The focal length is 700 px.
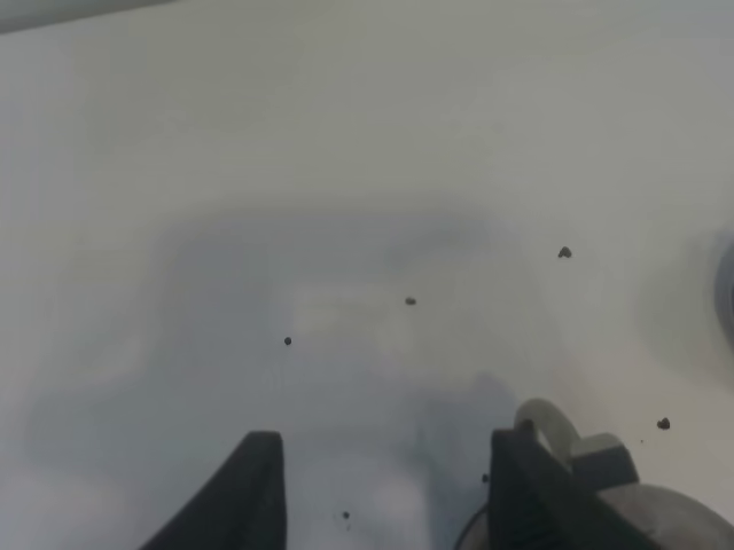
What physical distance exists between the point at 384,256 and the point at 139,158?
0.451ft

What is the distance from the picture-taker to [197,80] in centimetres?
38.1

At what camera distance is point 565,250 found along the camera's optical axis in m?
0.343

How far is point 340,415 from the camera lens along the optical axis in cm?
31.0

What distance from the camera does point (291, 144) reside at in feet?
1.200

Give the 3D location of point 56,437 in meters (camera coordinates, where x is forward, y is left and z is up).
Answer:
(0.307, 0.135, -0.072)

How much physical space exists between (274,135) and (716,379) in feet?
0.801

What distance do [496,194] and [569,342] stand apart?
8.3cm

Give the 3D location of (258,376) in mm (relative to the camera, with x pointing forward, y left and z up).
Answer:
(317, 49, -48)

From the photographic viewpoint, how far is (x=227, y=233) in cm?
34.6

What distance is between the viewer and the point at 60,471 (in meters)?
0.301

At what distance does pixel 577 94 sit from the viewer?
0.377 meters

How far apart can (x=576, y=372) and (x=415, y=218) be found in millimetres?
106

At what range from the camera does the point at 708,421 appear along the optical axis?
31.2 cm

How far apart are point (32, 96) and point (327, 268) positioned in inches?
7.41

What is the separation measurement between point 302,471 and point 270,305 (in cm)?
7.8

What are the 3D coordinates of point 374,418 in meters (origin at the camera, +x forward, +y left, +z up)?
(0.309, -0.004, -0.065)

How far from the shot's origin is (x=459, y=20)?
39.7 cm
